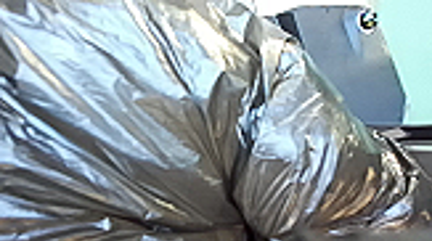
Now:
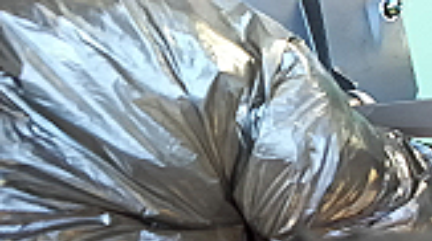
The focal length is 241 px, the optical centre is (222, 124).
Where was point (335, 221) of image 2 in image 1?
moved
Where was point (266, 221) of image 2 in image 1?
moved
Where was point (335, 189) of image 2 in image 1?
moved
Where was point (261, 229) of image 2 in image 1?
moved
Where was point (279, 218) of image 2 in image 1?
moved
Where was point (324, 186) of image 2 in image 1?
moved
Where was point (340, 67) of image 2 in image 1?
hidden
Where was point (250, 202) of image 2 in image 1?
moved
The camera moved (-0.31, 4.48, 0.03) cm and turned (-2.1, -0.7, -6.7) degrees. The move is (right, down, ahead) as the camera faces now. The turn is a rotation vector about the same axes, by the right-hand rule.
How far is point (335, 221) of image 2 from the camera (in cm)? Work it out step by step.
In image 1: it moved, so can't triangulate
Depth by eye ≈ 11.8 cm
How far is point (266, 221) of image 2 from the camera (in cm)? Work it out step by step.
In image 1: it moved, so can't triangulate
Depth by eye ≈ 11.9 cm
